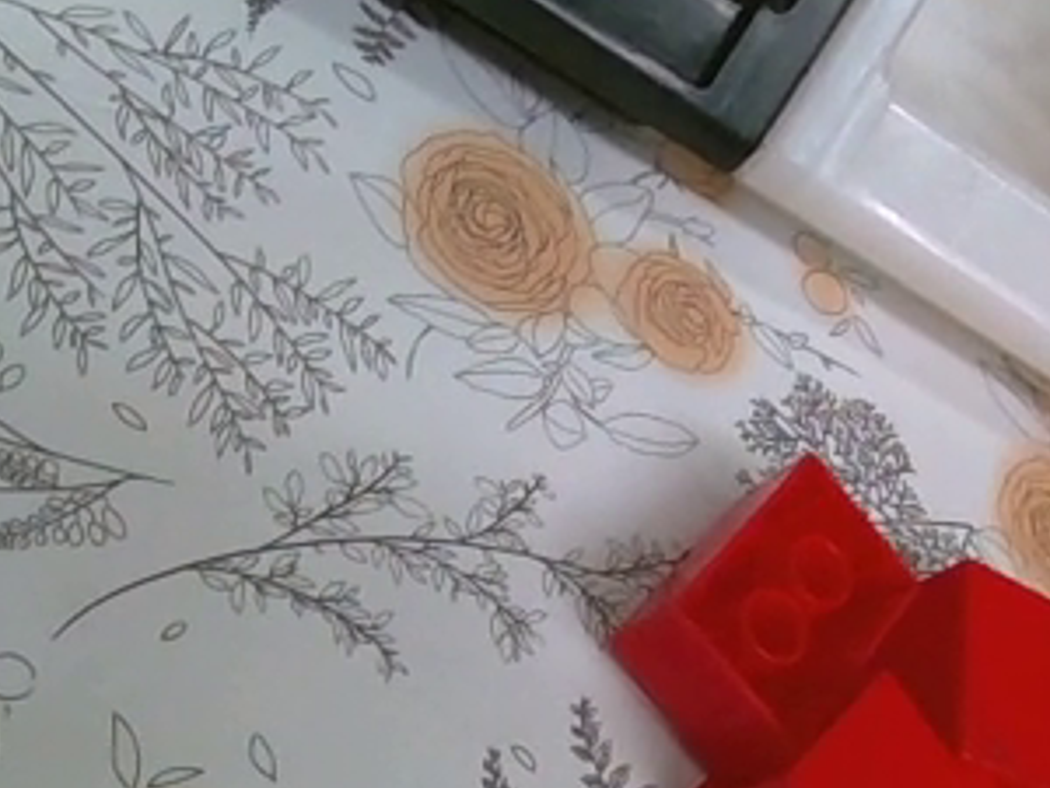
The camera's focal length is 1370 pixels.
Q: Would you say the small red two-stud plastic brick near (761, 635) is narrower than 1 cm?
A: No.
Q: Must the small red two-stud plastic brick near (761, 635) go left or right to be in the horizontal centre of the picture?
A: Left.
